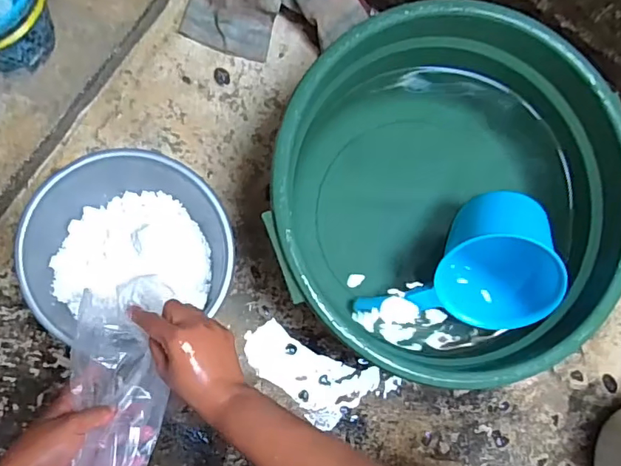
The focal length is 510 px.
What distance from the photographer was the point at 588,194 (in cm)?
66.3

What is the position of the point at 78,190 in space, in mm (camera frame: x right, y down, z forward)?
(-280, -49, 614)

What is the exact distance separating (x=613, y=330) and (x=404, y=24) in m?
0.55

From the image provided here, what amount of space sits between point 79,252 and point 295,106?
1.022ft

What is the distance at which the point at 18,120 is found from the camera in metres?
0.65

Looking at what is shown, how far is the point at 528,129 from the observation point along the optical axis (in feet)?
2.34

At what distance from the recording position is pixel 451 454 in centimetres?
70.3

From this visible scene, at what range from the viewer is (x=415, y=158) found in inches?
28.83

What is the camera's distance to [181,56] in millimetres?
736

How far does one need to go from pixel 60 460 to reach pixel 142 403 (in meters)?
0.09

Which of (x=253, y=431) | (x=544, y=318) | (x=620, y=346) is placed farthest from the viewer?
(x=620, y=346)

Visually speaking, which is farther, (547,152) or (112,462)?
(547,152)

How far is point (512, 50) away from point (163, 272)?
48.8 cm

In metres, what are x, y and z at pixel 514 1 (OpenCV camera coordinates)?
(0.239, -0.268, 0.669)

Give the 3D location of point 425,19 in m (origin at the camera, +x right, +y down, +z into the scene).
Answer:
(0.125, -0.230, 0.615)

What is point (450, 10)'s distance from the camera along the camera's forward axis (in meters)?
0.62

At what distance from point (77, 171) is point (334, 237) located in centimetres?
33.3

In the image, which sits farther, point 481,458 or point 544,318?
point 481,458

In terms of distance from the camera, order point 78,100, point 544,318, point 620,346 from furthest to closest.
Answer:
point 620,346, point 78,100, point 544,318

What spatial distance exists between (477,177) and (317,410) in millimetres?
387

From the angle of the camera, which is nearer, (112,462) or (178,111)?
(112,462)

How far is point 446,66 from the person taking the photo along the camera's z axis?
0.69 metres

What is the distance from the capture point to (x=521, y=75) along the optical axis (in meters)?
0.67
